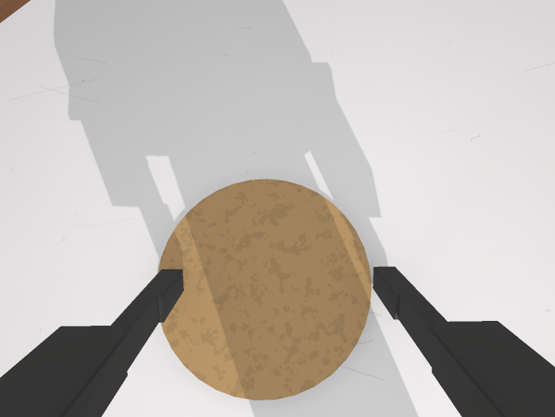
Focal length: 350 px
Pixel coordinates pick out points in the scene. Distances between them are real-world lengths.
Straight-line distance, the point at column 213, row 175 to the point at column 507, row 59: 16.0 cm.
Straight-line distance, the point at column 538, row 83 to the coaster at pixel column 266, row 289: 16.7 cm.
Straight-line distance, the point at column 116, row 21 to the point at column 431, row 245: 20.9 cm.
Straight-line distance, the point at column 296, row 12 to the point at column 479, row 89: 10.5 cm.
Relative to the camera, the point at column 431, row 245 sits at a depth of 15.5 cm.
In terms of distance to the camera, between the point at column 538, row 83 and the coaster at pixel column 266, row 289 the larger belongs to the point at column 538, row 83.
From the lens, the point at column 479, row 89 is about 17.6 cm away.
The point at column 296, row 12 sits 19.6 cm from the camera.
